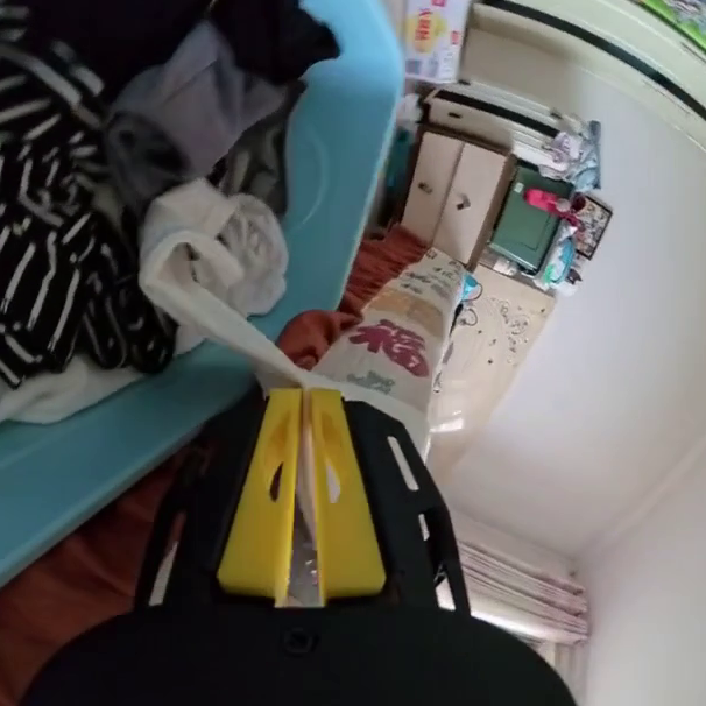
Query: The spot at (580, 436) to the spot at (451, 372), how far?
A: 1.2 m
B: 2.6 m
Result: A
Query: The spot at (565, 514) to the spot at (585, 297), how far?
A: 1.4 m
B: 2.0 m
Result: B
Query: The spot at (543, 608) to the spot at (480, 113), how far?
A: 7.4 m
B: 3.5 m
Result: B
